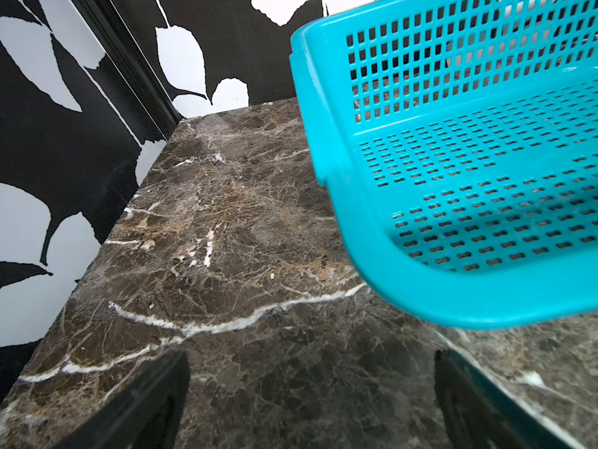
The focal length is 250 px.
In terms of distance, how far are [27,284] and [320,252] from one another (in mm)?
288

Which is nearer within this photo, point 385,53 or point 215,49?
point 385,53

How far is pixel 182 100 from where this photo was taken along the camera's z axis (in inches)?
16.83

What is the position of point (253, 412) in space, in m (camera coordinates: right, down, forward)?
(-0.026, 0.102, 0.150)

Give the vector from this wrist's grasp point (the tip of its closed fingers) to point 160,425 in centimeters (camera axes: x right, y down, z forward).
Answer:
(-4.9, 1.3, -1.1)

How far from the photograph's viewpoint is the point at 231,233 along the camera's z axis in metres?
0.240

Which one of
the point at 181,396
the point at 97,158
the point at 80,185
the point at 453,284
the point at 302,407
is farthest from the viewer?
the point at 97,158

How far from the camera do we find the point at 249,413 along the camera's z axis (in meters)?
0.150

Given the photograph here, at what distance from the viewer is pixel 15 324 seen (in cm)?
24.6

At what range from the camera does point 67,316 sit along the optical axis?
0.227 meters

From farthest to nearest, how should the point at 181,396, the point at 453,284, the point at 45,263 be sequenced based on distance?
1. the point at 45,263
2. the point at 181,396
3. the point at 453,284

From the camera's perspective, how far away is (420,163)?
0.231 metres

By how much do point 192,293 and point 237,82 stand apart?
32.5cm

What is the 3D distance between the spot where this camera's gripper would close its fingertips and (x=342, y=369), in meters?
0.068

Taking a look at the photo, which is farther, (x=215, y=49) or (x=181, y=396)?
(x=215, y=49)

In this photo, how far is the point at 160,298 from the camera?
215 mm

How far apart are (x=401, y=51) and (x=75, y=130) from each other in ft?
1.239

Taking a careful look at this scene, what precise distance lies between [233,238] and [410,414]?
176 millimetres

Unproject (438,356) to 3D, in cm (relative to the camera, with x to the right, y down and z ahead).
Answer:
(5.2, 4.5, 9.2)

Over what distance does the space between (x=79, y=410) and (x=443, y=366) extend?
22.5 cm

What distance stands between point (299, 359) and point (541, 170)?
233 mm

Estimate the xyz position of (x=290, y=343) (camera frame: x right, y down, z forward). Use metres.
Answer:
(-0.005, 0.073, 0.168)

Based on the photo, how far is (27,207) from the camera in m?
0.261

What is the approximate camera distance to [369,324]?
163 millimetres

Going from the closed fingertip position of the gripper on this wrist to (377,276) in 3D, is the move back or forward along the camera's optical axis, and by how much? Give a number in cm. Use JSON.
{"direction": "back", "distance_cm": 2.5}

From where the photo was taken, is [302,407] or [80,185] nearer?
[302,407]

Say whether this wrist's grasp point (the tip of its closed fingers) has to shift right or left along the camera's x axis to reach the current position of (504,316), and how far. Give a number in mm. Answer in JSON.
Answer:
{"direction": "right", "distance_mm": 44}
